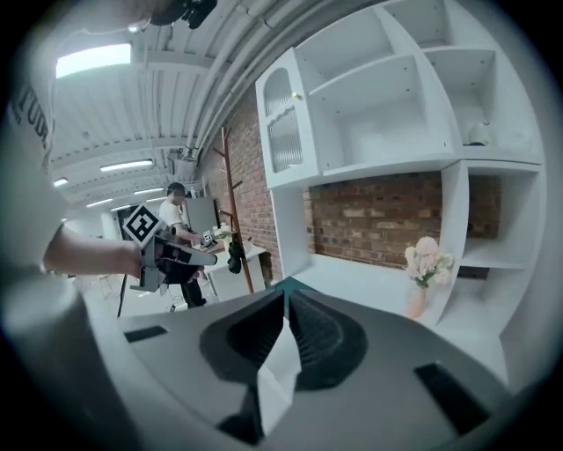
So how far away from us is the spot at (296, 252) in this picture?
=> 78.4 cm
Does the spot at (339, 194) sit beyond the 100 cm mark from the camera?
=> no
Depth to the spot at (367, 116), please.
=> 43.4 cm
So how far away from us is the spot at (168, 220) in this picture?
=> 105.0 cm
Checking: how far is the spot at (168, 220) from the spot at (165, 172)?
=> 342.5 cm
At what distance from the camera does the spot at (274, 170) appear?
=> 58.6 cm
